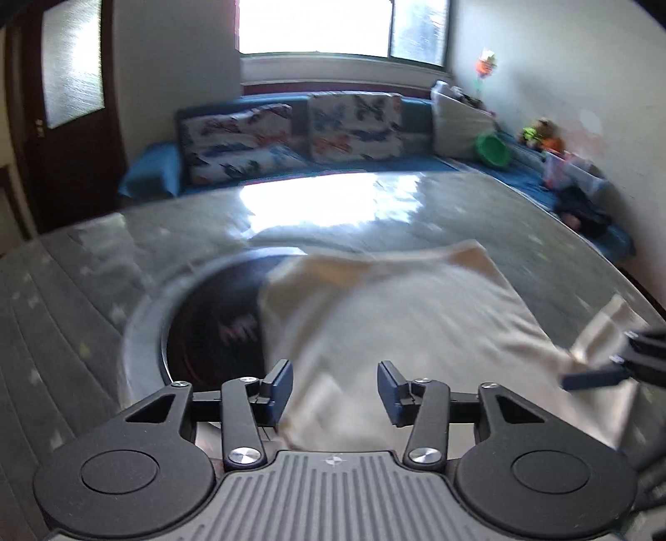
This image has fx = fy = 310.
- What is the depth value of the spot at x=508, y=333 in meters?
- 0.273 m
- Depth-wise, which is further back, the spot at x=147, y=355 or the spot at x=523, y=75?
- the spot at x=523, y=75
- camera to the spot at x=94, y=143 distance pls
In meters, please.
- 1.331 m
